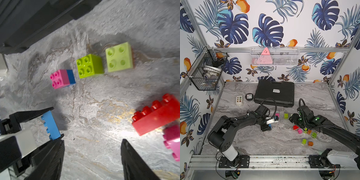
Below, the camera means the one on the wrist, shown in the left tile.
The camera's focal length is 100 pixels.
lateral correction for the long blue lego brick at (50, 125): left
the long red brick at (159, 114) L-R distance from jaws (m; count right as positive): 0.082
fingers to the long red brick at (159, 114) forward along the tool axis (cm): 3.7
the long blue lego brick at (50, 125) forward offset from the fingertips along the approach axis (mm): 118
